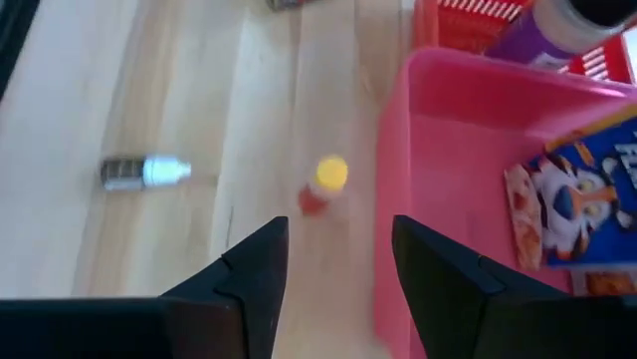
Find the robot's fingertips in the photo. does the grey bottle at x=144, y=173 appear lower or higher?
higher
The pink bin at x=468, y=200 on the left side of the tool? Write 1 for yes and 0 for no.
0
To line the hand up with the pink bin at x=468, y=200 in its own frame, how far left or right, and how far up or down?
101mm to the right, then 45mm down
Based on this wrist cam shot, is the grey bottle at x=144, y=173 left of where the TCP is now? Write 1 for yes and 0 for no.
1
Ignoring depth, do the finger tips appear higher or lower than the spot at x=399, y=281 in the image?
higher
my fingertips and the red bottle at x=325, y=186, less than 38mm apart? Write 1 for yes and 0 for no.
0
